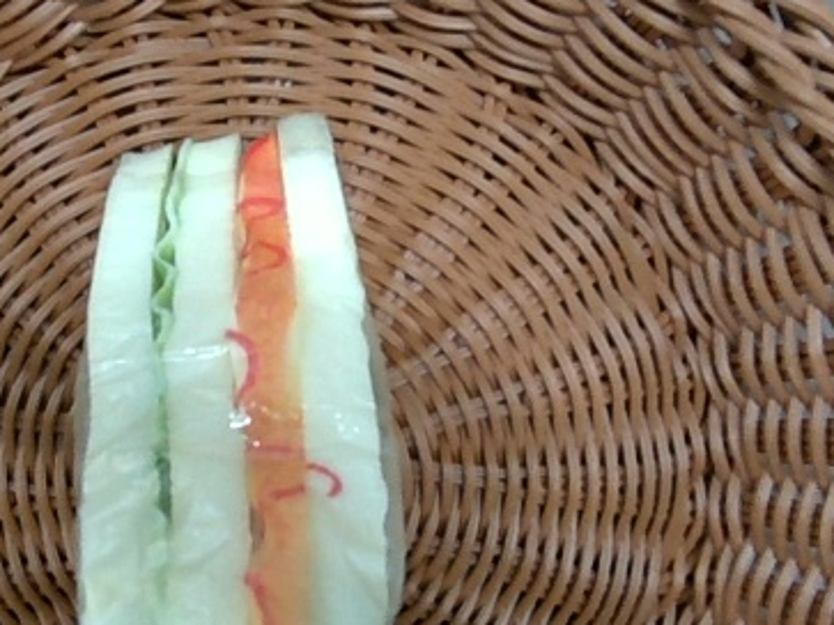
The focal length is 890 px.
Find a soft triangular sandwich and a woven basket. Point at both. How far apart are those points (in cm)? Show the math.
Soft triangular sandwich: pixel (237, 506), depth: about 14.3 cm
Woven basket: pixel (676, 251), depth: about 21.0 cm
Offset across the image: about 10.9 cm
Depth offset = 21.0 - 14.3 = 6.7 cm
Total distance = sqrt(offset across the image^2 + depth offset^2) = sqrt(10.9^2 + 6.7^2) = 12.8 cm
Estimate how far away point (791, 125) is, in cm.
17.2
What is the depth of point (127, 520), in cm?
14.3
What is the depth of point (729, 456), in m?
0.21
